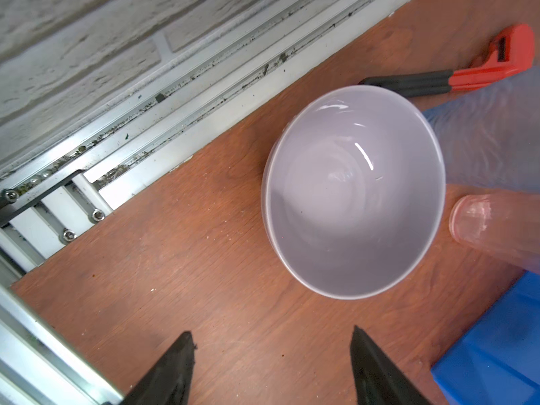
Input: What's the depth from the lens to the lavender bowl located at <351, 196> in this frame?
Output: Roughly 247 millimeters.
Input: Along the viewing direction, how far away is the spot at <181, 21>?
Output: Roughly 182 millimeters.
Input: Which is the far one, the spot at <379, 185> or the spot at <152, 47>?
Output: The spot at <379, 185>.
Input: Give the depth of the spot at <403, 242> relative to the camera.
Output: Roughly 209 millimeters.
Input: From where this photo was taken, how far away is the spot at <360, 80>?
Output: Roughly 239 millimeters.
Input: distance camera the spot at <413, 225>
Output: Roughly 209 millimeters.
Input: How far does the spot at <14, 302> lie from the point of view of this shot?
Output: Roughly 190 millimeters.
